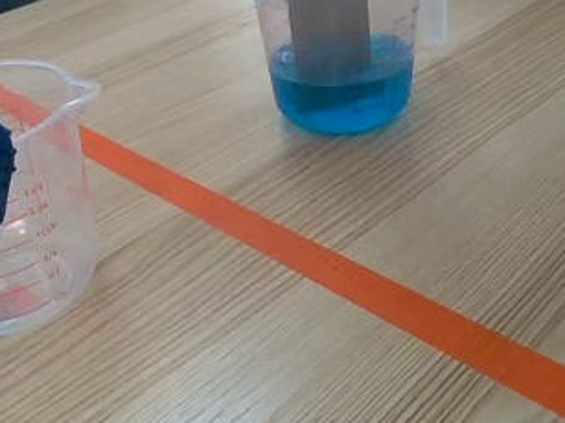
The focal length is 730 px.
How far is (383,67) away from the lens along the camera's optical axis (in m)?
0.37

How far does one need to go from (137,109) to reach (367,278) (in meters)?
0.21

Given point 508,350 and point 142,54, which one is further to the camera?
point 142,54

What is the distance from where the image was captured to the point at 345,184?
356 millimetres

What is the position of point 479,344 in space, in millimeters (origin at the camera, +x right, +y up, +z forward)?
(69, -46, 263)

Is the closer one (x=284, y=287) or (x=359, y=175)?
(x=284, y=287)

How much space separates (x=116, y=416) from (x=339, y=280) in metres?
0.10

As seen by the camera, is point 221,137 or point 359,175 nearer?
point 359,175

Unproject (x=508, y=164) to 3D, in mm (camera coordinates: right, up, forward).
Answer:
(110, 23, 360)

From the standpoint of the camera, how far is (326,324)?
277 millimetres

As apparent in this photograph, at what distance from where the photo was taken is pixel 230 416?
24.5 centimetres

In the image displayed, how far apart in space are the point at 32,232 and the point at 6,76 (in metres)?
0.08

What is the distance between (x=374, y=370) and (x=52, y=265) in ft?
0.41

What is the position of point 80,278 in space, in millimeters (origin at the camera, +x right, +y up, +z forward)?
(-82, -27, 293)

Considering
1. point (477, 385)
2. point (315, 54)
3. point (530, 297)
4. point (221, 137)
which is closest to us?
point (477, 385)

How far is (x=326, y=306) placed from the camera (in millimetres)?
286

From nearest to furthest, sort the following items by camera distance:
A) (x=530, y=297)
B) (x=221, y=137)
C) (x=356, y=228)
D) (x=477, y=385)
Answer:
(x=477, y=385) → (x=530, y=297) → (x=356, y=228) → (x=221, y=137)

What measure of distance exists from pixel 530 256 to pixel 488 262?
17 millimetres

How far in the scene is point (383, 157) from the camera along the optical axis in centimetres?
37.5

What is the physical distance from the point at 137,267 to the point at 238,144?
0.364 ft

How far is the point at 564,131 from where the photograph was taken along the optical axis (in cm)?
38.0

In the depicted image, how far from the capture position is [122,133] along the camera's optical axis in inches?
16.62

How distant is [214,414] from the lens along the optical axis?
0.25 metres
